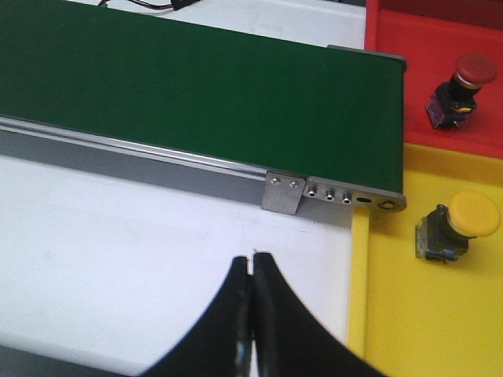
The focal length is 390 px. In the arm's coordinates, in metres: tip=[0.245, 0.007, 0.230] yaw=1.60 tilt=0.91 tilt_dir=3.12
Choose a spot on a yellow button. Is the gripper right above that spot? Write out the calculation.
Yellow button: pixel (474, 214)
Where the gripper would land: (243, 368)
Error right in the picture ≈ 0.173 m
Error up in the picture ≈ 0.096 m
Picture right, in the arm's axes = (cos(yaw), sin(yaw)) = (cos(1.60), sin(1.60)) = (-0.029, 1.000)
Picture up, in the arm's axes = (-sin(yaw), cos(yaw)) = (-1.000, -0.029)
Move = error right * picture right + error up * picture up = 0.173 * (-0.029, 1.000) + 0.096 * (-1.000, -0.029) = (-0.101, 0.170) m
New position = tip + move = (0.245, 0.007) + (-0.101, 0.170) = (0.144, 0.177) m
Distance to move = sqrt((-0.101)^2 + 0.170^2) = 0.198 m
Lined up (within 0.02 m)? 0.198 >= 0.02, so no
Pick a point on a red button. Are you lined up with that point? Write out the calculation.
Red button: pixel (475, 67)
Where the gripper would land: (243, 368)
Error right in the picture ≈ 0.219 m
Error up in the picture ≈ 0.247 m
Picture right, in the arm's axes = (cos(yaw), sin(yaw)) = (cos(1.60), sin(1.60)) = (-0.029, 1.000)
Picture up, in the arm's axes = (-sin(yaw), cos(yaw)) = (-1.000, -0.029)
Move = error right * picture right + error up * picture up = 0.219 * (-0.029, 1.000) + 0.247 * (-1.000, -0.029) = (-0.253, 0.212) m
New position = tip + move = (0.245, 0.007) + (-0.253, 0.212) = (-0.008, 0.219) m
Distance to move = sqrt((-0.253)^2 + 0.212^2) = 0.330 m
Lined up (within 0.02 m)? 0.330 >= 0.02, so no
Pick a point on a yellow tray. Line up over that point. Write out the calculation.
Yellow tray: pixel (427, 318)
Where the gripper would land: (243, 368)
Error right in the picture ≈ 0.154 m
Error up in the picture ≈ 0.036 m
Picture right, in the arm's axes = (cos(yaw), sin(yaw)) = (cos(1.60), sin(1.60)) = (-0.029, 1.000)
Picture up, in the arm's axes = (-sin(yaw), cos(yaw)) = (-1.000, -0.029)
Move = error right * picture right + error up * picture up = 0.154 * (-0.029, 1.000) + 0.036 * (-1.000, -0.029) = (-0.040, 0.153) m
New position = tip + move = (0.245, 0.007) + (-0.040, 0.153) = (0.205, 0.160) m
Distance to move = sqrt((-0.040)^2 + 0.153^2) = 0.158 m
Lined up before the move (within 0.02 m)? 0.158 >= 0.02, so no
